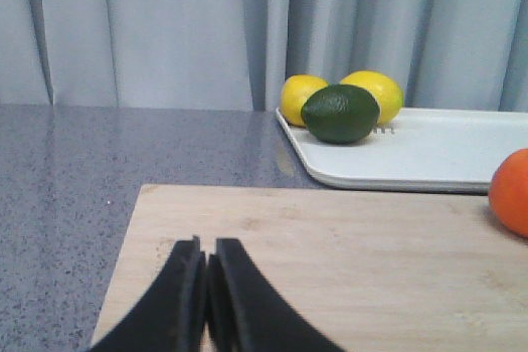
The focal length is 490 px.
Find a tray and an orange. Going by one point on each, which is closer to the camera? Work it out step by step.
Tray: pixel (430, 149), depth ≈ 55.1 cm
Orange: pixel (509, 186), depth ≈ 32.6 cm
Comparison: 32.6 < 55.1
Closer to the camera: orange
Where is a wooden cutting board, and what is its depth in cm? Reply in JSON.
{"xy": [412, 280], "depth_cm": 27.6}
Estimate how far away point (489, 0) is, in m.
0.669
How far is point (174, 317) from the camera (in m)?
0.082
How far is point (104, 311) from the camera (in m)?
0.240
